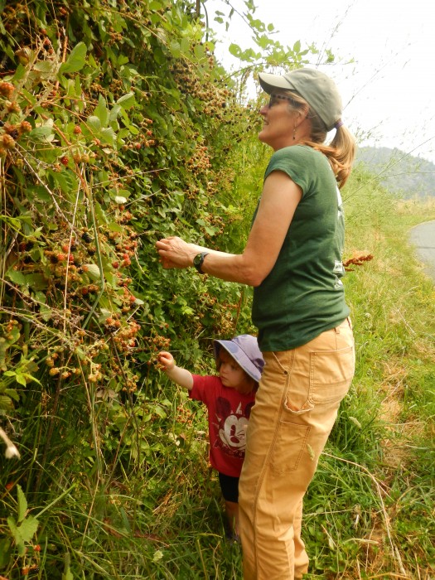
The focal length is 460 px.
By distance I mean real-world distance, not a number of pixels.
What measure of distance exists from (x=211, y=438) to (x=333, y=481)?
1000 millimetres

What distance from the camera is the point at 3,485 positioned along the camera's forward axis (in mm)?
1569

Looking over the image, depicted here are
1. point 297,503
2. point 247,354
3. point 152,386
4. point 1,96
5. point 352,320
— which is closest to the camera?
point 1,96

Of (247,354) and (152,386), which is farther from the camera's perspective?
(152,386)

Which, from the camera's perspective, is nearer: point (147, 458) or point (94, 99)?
point (94, 99)

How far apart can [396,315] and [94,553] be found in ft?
14.3

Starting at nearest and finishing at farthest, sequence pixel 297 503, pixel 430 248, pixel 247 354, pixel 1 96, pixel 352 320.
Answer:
pixel 1 96
pixel 297 503
pixel 247 354
pixel 352 320
pixel 430 248

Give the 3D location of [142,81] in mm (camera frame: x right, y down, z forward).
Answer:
(-391, -1080, 2400)

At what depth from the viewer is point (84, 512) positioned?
174 cm

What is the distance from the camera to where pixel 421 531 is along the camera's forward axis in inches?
100

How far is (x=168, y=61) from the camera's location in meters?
2.32

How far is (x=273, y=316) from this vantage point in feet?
5.92

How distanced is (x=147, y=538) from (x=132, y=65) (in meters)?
2.18

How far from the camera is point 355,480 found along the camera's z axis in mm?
2824

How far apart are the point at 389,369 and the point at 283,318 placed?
2716 millimetres

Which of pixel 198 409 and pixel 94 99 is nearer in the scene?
pixel 94 99

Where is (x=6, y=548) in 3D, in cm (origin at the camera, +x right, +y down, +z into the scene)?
(-65, 79, 142)

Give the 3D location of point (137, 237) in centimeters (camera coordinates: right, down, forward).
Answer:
(-41, -27, 242)

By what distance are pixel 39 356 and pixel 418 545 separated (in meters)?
2.20

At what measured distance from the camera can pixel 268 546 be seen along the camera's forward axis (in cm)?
182

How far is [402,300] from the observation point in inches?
226

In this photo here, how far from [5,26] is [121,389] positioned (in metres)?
1.56

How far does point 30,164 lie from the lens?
4.19 feet
